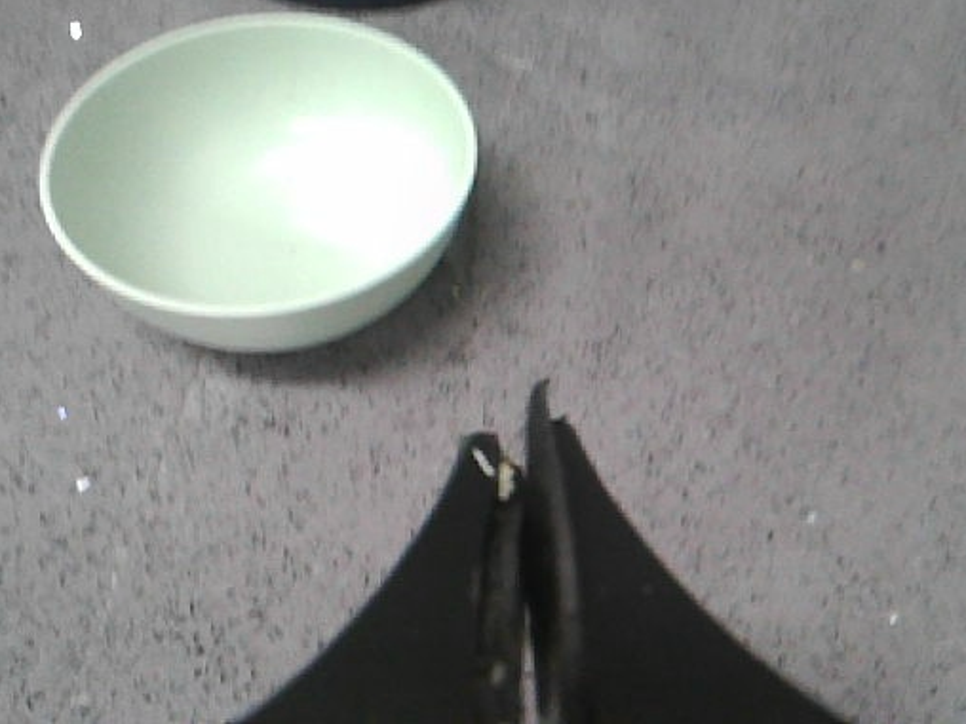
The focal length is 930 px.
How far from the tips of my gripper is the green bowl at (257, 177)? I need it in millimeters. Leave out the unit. 270
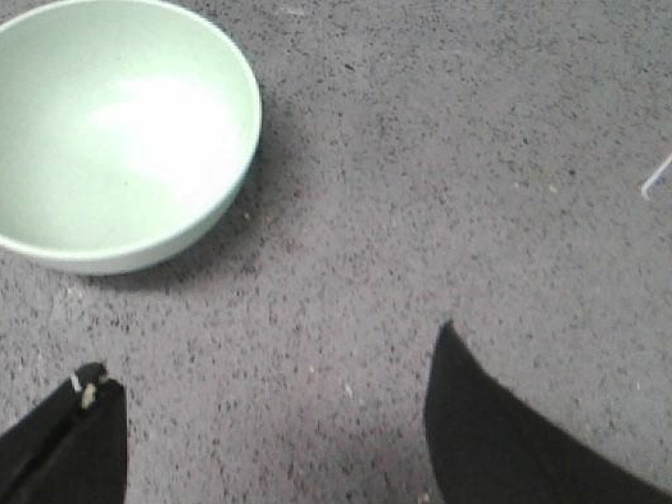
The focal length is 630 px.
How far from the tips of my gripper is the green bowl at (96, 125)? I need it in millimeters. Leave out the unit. 241
